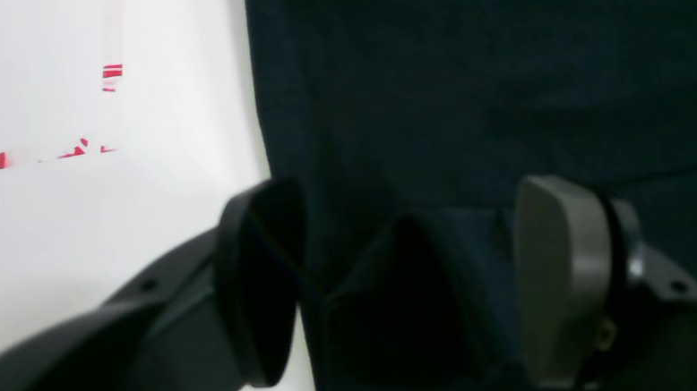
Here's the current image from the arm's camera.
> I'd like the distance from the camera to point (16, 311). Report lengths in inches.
Around 8.3 in.
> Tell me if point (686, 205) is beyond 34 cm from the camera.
no
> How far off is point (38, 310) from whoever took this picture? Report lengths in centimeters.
Its depth is about 20.8 cm.
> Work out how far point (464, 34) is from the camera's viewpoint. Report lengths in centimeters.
Point (464, 34) sits about 20.6 cm away.
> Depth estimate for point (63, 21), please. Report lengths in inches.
That's 10.4 in.
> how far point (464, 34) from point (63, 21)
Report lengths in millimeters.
Around 194 mm.
